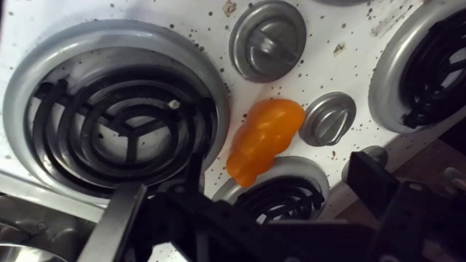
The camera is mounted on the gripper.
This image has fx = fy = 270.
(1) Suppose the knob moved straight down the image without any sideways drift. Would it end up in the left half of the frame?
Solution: No.
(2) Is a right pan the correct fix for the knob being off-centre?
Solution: Yes.
